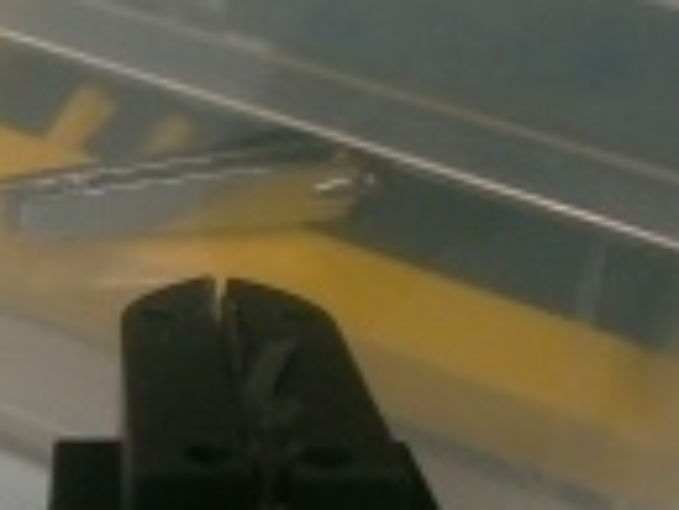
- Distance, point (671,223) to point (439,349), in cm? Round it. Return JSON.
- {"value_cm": 2}
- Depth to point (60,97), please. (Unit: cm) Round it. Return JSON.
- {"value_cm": 9}
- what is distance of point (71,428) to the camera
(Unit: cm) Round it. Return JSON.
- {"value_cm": 16}
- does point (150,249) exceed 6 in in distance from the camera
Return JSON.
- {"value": false}
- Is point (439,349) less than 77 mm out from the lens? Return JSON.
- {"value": false}
